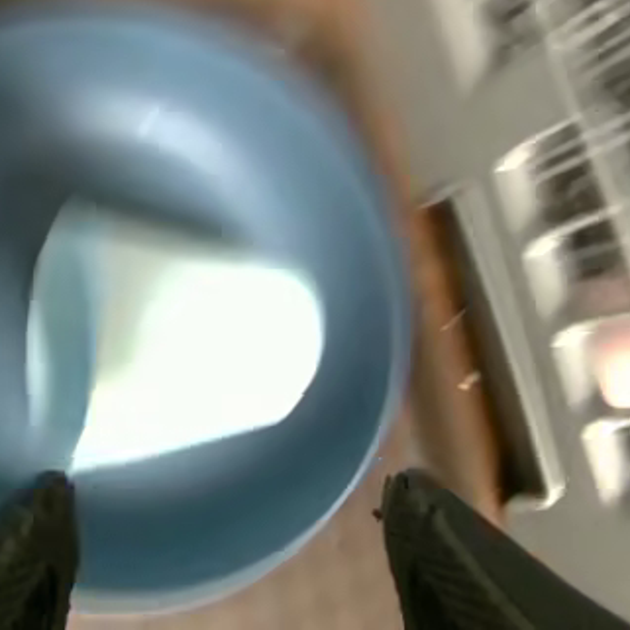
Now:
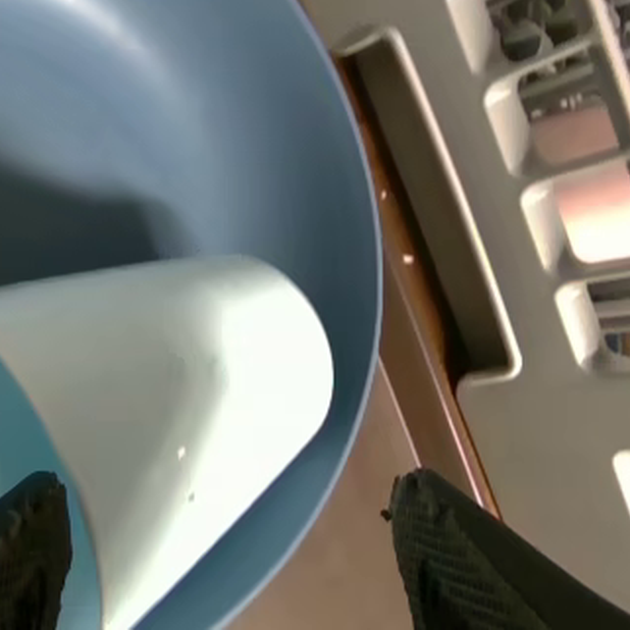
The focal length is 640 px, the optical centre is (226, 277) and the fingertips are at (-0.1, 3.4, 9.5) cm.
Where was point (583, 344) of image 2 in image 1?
[611, 483]
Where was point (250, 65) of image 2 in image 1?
[323, 206]
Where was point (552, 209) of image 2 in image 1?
[582, 354]
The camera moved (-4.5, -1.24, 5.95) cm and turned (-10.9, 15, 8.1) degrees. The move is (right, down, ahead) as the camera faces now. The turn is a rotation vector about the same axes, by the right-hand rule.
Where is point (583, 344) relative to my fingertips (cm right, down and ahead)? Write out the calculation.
Same point in image 1: (611, 483)
Lens distortion: small
With the camera's turn undone = (611, 483) rotated by (10.9, -15, -8.1) degrees = (415, 303)
Parallax in x = 415 - 583 = -168 px
Pixels from centre = 415 - 226 = 189 px
Depth = (focal length · move right - pixels from centre · move ahead) / parallax = (640 · (-4.5) - 189 · 5.95) / (-168) = (-2880 - 1124.55) / (-168) = -4004.55 / (-168) = 23.8 cm
Right of the camera = (x - centre x) · depth / focal length = (583 - 226) · 23.8 / 640 = 13.3 cm
Down from the camera = (y - centre y) · depth / focal length = (344 - 277) · 23.8 / 640 = 2.5 cm
From the fingertips = (right, down, depth) - fingertips = (13.3, 2.5, 23.8) - (-0.1, 3.4, 9.5) = (13.4, -0.9, 14.3) cm
Is that point where the fingertips would close? no
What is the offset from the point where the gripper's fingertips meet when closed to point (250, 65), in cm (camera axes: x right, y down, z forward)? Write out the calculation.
Same point in image 1: (323, 206)
Lens distortion: small
With the camera's turn undone = (323, 206) rotated by (10.9, -15, -8.1) degrees = (135, 77)
Parallax in x = 135 - 250 = -115 px
Pixels from centre = 135 - 226 = -91 px
Depth = (focal length · move right - pixels from centre · move ahead) / parallax = (640 · (-4.5) - (-91) · 5.95) / (-115) = (-2880 - (-541.45)) / (-115) = -2338.55 / (-115) = 20.3 cm
Right of the camera = (x - centre x) · depth / focal length = (250 - 226) · 20.3 / 640 = 0.8 cm
Down from the camera = (y - centre y) · depth / focal length = (65 - 277) · 20.3 / 640 = -6.7 cm
From the fingertips = (right, down, depth) - fingertips = (0.8, -6.7, 20.3) - (-0.1, 3.4, 9.5) = (0.9, -10.1, 10.8) cm
Is that point where the fingertips would close? no
